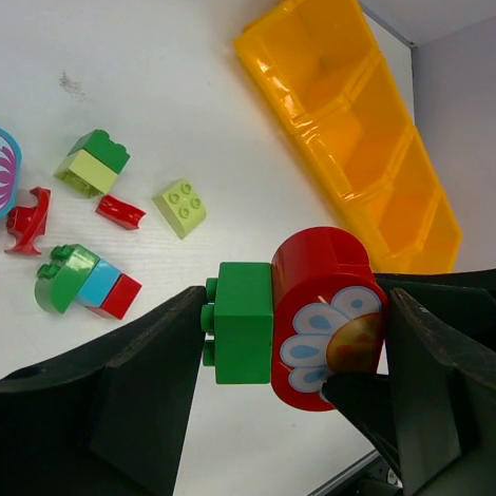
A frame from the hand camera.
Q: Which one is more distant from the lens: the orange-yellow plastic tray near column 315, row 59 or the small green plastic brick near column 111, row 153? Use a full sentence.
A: Of the orange-yellow plastic tray near column 315, row 59 and the small green plastic brick near column 111, row 153, the one sitting further away is the orange-yellow plastic tray.
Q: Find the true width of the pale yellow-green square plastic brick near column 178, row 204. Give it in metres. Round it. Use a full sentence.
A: The true width of the pale yellow-green square plastic brick near column 178, row 204 is 0.03 metres.
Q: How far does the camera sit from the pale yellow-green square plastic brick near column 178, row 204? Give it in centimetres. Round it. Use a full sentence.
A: In camera coordinates, the pale yellow-green square plastic brick near column 178, row 204 has a depth of 37 centimetres.
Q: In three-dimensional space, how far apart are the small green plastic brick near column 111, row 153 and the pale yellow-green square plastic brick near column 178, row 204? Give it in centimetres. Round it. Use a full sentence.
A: The estimated distance from the pale yellow-green square plastic brick near column 178, row 204 to the small green plastic brick near column 111, row 153 is 7 centimetres.
